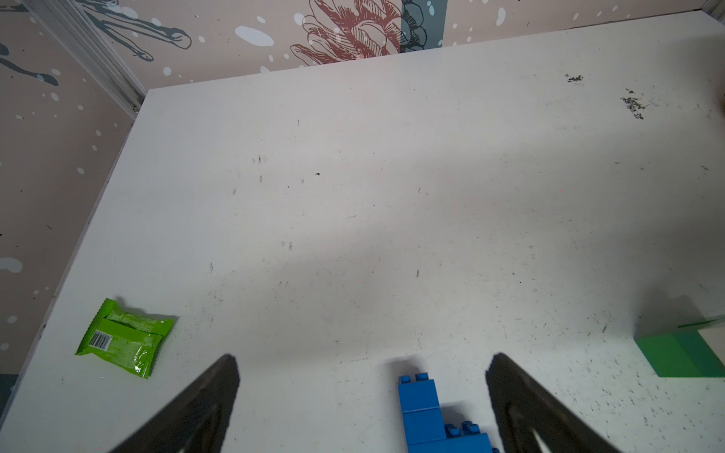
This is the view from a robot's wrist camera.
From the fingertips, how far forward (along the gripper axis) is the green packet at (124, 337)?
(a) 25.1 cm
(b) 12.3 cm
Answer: b
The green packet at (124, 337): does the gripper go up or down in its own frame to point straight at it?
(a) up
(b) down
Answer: b
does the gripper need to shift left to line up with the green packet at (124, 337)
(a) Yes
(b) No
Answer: a
